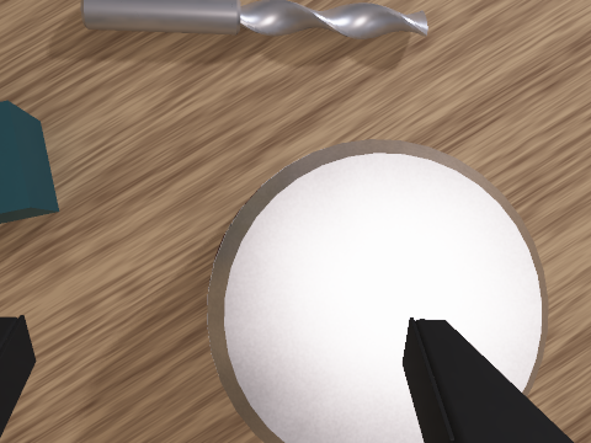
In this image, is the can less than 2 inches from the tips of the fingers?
Yes

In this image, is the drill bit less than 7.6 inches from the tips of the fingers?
Yes

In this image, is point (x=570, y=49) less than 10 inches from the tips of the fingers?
Yes

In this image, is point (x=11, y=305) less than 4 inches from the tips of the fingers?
Yes

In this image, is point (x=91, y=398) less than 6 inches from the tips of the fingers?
Yes

